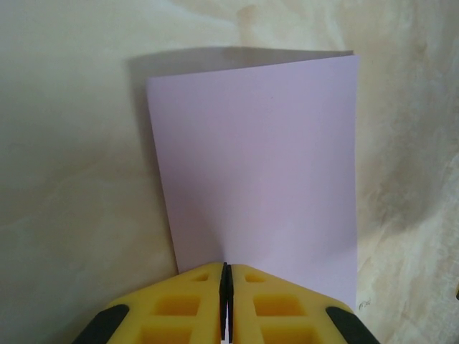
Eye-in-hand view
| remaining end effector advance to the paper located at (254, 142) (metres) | 0.020 |
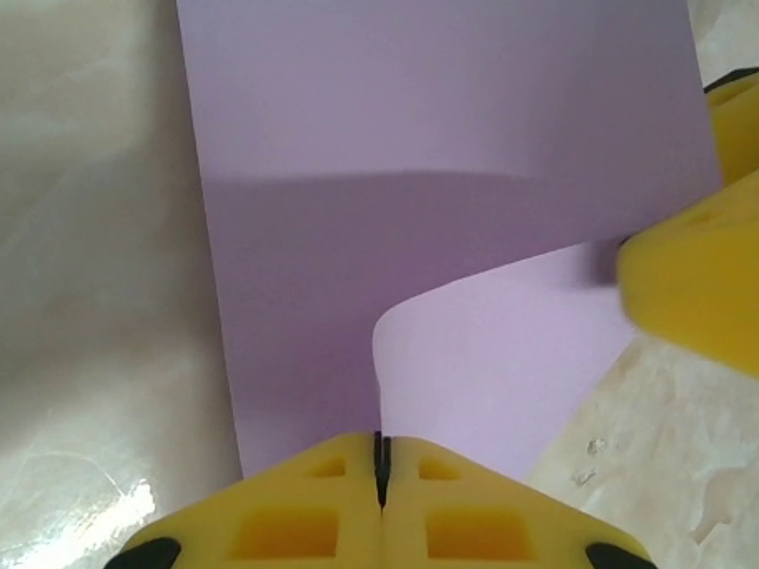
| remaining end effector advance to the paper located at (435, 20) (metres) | 0.075 |
